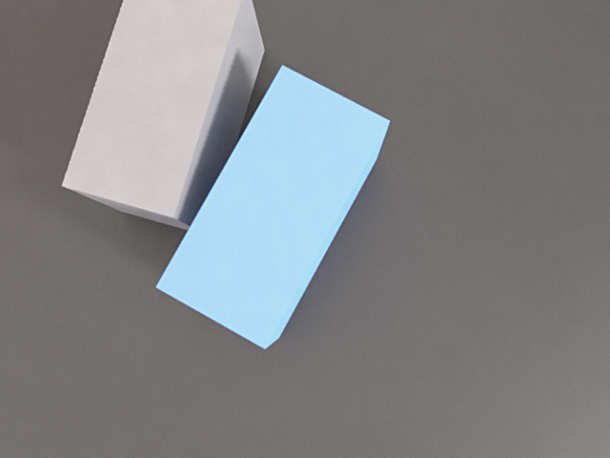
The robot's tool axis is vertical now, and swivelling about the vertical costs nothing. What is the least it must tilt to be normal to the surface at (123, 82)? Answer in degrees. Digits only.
0

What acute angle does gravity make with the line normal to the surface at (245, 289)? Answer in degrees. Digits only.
0

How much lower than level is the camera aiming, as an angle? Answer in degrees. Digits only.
83

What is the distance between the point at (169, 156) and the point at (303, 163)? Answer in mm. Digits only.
54

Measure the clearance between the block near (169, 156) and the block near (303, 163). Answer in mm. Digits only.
7

